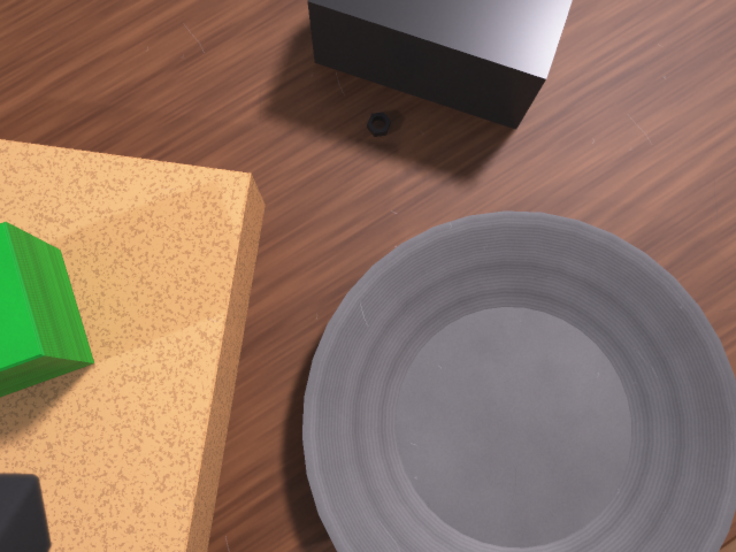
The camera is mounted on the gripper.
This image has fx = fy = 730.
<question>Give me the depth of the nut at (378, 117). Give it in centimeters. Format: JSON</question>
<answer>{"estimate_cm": 33.6}</answer>
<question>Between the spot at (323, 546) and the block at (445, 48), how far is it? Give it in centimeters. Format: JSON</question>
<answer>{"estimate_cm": 21.1}</answer>
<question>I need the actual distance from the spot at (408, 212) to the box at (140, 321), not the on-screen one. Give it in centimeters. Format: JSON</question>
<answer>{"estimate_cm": 12.8}</answer>
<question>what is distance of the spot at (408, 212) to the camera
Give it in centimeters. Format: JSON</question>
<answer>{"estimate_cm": 33.1}</answer>
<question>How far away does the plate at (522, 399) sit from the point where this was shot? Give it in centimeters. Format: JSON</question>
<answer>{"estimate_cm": 31.3}</answer>
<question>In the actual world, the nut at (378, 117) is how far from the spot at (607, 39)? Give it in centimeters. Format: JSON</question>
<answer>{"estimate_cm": 11.7}</answer>
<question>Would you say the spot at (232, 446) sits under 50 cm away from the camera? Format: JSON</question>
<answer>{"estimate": true}</answer>
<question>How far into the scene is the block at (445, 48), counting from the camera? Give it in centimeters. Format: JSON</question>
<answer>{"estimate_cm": 29.0}</answer>
